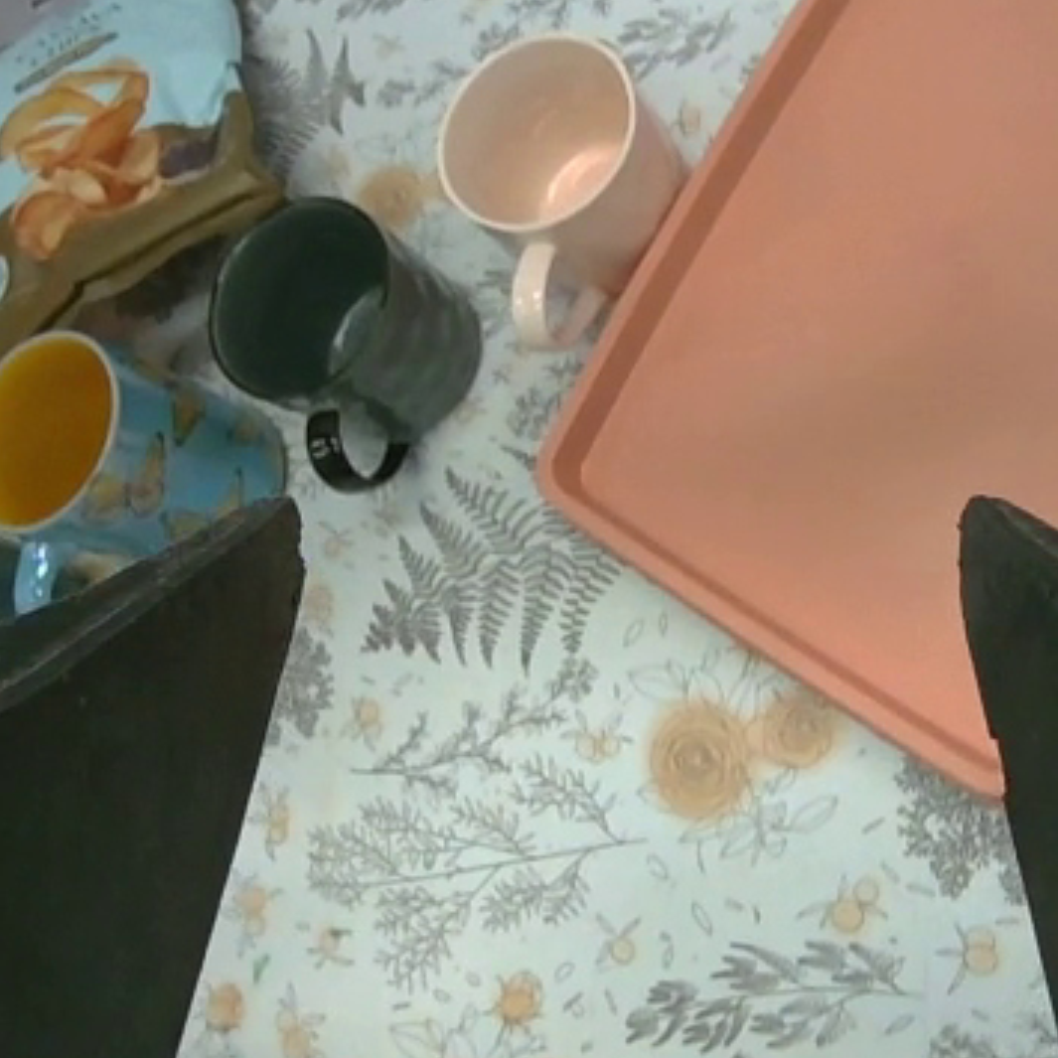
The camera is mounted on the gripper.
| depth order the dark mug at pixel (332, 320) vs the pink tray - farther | dark mug |
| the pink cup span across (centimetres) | 9 |
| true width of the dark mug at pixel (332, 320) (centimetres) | 12 |
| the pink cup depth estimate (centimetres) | 52 |
